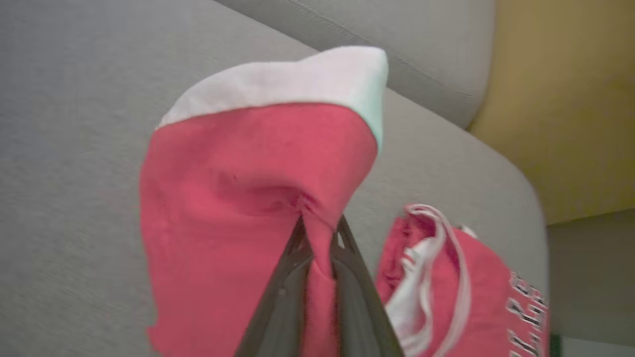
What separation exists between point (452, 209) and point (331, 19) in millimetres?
349

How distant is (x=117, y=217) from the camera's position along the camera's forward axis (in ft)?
0.599

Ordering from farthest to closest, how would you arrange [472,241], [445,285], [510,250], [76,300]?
[510,250] > [472,241] > [445,285] > [76,300]

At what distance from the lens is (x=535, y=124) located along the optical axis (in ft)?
1.243

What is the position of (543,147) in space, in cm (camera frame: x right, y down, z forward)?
(36.7, -8.4, 38.5)

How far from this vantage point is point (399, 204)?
25.8 cm

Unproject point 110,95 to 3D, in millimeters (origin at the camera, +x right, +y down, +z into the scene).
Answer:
(-185, -92, 211)

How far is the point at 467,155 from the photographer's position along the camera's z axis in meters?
0.333

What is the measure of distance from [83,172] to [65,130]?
42 mm

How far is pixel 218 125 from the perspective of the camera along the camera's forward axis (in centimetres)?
12.6

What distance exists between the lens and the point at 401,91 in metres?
0.428

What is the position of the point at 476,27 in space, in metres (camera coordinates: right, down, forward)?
(0.322, -0.349, 0.480)

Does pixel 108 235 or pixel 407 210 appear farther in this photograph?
pixel 407 210

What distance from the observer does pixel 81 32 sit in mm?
227

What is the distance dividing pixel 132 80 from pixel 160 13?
0.362 feet

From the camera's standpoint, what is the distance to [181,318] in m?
0.160

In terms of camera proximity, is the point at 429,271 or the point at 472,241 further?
the point at 472,241

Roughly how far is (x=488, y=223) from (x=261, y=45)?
0.353m

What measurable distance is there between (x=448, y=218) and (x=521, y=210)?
15.2 cm

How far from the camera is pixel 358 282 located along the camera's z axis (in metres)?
0.068

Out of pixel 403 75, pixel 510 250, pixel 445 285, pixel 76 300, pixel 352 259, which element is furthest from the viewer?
pixel 403 75

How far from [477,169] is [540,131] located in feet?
0.521

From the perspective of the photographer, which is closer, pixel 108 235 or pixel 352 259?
pixel 352 259
